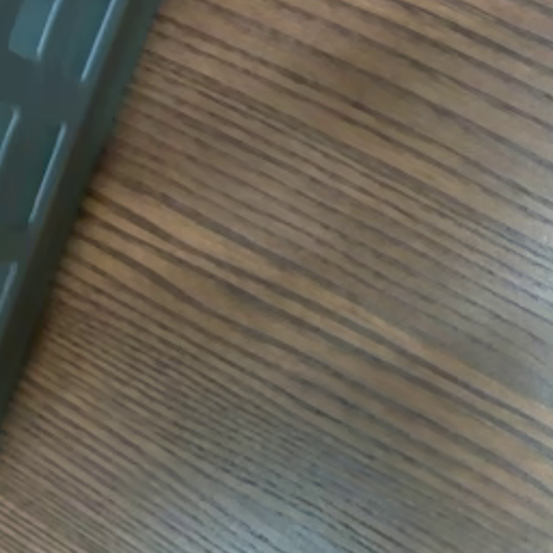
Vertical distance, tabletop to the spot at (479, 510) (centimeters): 0
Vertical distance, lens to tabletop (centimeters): 21
